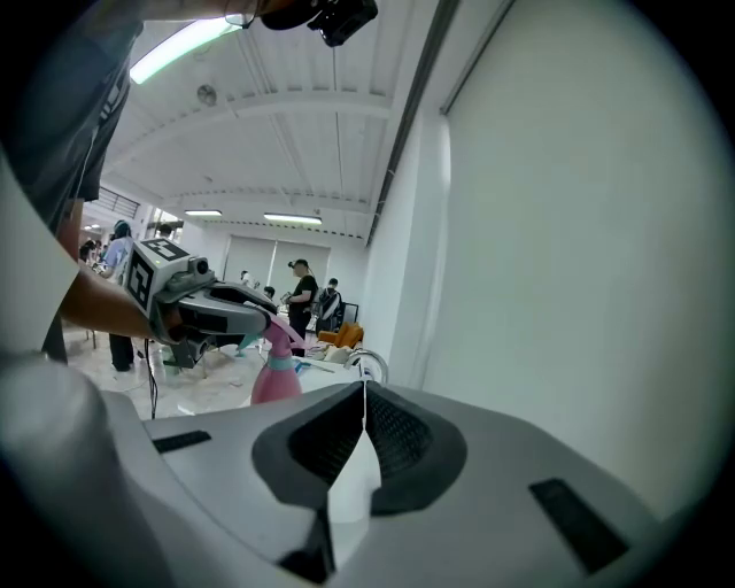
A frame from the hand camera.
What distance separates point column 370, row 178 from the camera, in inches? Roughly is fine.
80 in.
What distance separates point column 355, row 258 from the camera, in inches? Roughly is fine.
152 in.
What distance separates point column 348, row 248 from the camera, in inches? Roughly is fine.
151 in.
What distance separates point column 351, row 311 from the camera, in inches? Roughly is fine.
168 in.
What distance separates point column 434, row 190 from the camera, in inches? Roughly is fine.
30 in.
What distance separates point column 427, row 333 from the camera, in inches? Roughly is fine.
30 in.
